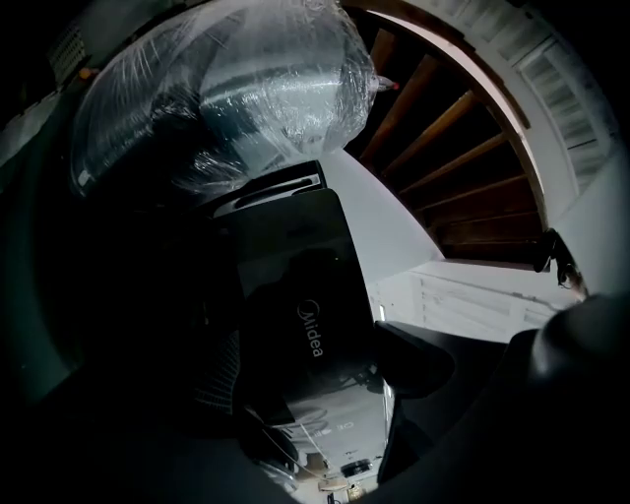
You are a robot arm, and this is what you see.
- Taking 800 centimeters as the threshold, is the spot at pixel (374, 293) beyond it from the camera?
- no
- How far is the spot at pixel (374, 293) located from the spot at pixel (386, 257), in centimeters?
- 286.1 centimeters
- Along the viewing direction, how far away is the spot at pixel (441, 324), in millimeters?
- 1806 millimeters
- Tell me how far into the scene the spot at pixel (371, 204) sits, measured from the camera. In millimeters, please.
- 1512 millimeters
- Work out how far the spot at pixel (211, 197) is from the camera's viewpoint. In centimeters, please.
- 62.2 centimeters
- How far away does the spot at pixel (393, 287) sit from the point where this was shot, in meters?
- 3.009 meters
